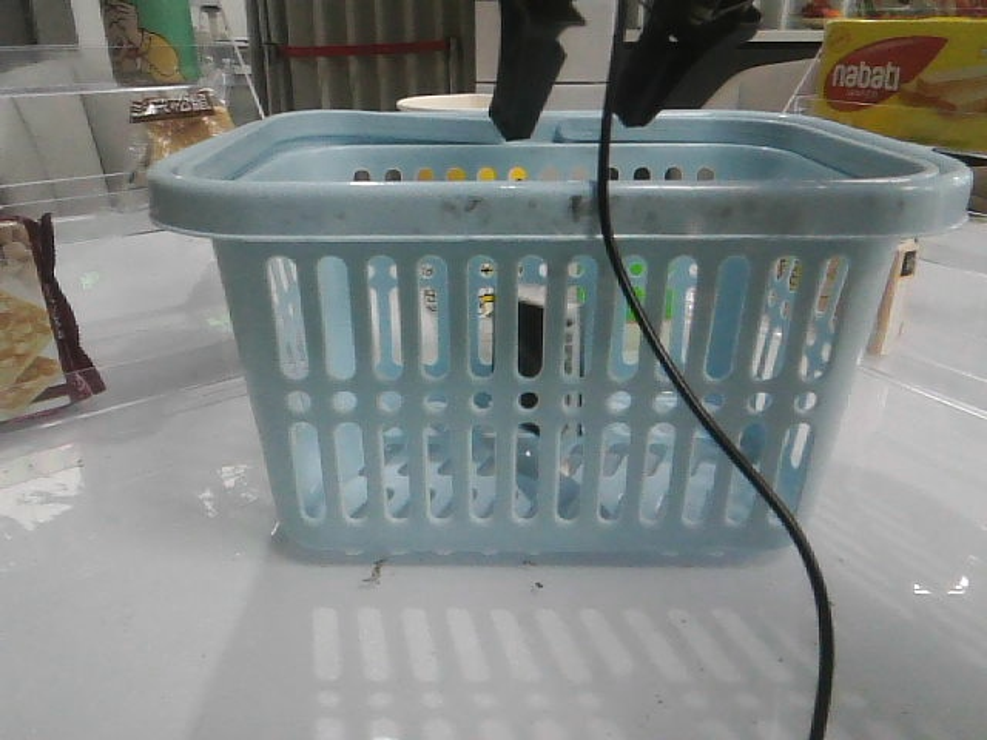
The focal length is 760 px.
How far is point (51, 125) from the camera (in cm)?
152.3
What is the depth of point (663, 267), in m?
0.285
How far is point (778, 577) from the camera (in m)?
0.350
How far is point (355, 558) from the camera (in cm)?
36.4
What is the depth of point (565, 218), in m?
0.259
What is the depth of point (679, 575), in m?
0.352
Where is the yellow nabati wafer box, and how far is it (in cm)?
(922, 80), 58.6 cm
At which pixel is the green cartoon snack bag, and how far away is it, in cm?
(150, 42), 58.7 cm
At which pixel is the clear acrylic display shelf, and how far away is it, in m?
(930, 330), 0.622 m
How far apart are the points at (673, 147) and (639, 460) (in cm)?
22.4
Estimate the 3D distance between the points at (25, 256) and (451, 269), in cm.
32.9
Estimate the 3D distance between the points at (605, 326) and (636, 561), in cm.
12.9
